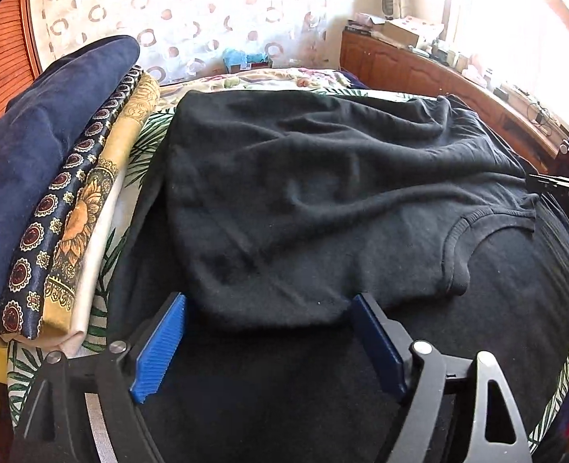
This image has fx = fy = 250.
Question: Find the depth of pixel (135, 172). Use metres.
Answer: 0.173

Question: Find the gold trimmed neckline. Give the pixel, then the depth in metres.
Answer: gold trimmed neckline not found

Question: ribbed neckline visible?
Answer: yep

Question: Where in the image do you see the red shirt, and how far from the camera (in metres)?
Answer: not in this picture

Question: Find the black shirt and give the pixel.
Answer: (316, 189)

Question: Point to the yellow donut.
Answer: can't see any yellow donut

